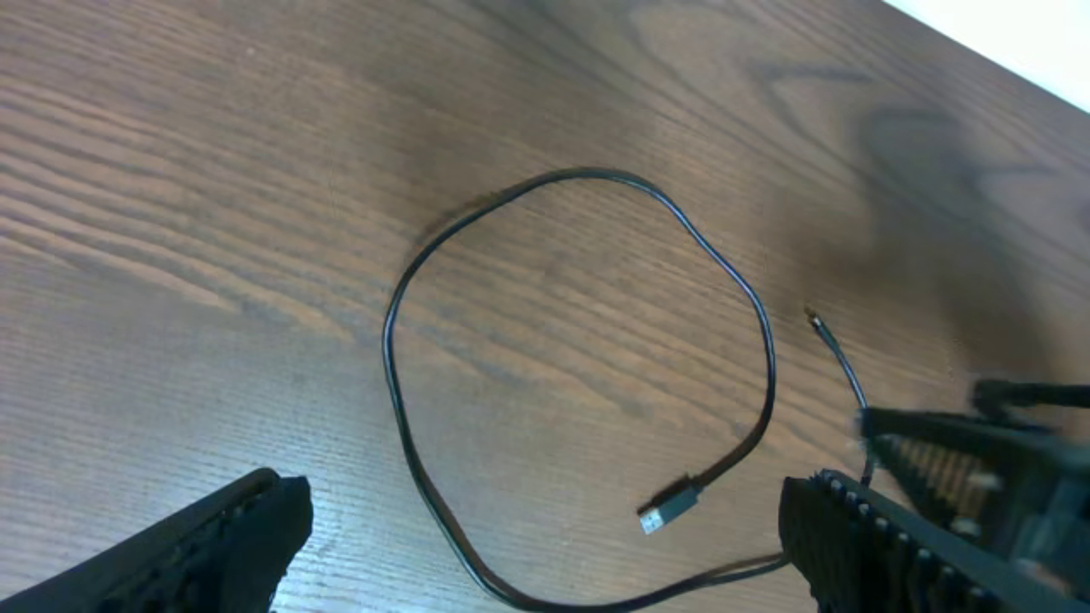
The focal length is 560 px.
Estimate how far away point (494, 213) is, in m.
0.327
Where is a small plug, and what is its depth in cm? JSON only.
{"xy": [675, 499], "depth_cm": 34.7}
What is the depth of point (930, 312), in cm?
41.7
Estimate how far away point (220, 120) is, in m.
0.288
